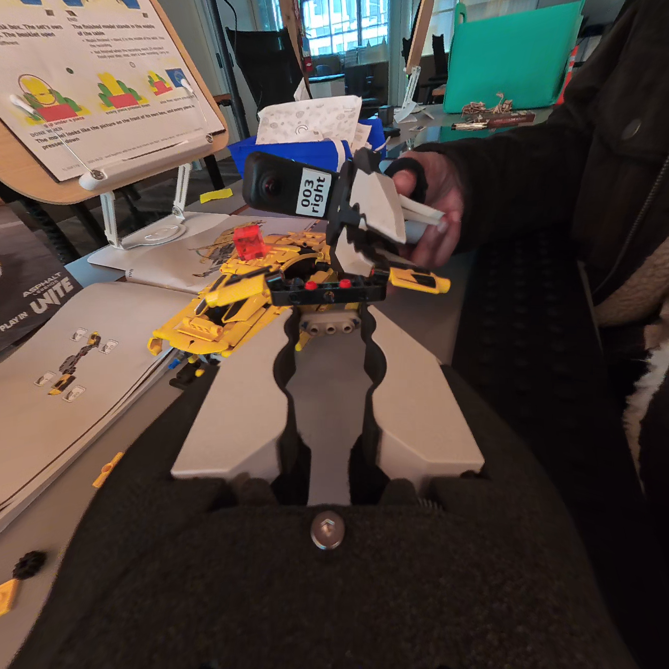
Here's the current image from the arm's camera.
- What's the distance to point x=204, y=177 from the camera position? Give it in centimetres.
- Looks like 330.4cm.
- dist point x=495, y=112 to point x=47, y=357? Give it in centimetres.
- 140.3cm or so.
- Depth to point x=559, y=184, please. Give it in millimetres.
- Around 303mm.
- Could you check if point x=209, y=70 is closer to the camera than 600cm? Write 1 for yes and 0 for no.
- 1
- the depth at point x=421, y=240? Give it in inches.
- It's about 9.6in away.
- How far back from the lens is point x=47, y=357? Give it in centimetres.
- Looks like 30.3cm.
